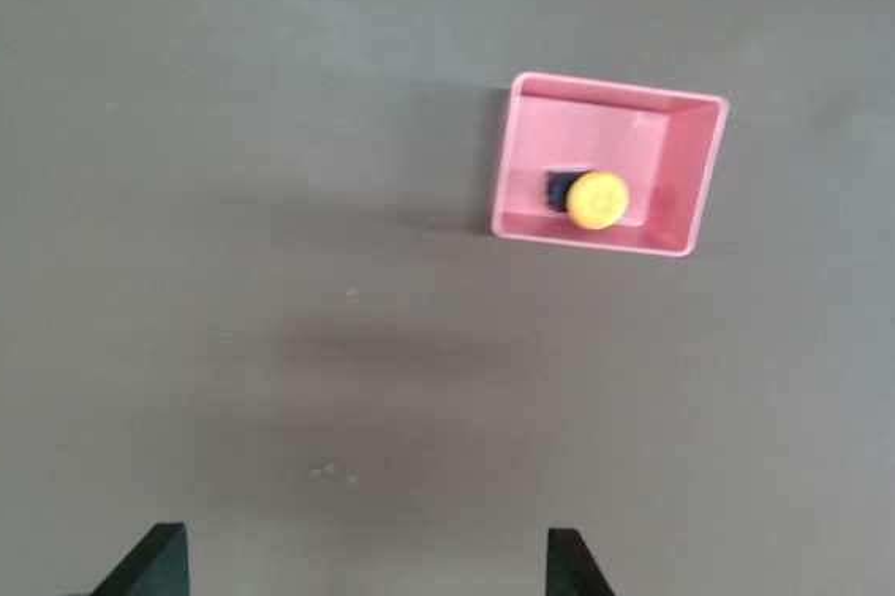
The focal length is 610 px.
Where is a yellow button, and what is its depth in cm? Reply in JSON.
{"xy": [596, 198], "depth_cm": 41.1}
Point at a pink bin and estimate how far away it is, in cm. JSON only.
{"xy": [657, 136], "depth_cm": 47.8}
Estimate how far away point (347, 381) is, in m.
0.53
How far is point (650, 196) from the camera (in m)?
0.49
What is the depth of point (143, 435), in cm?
54.0
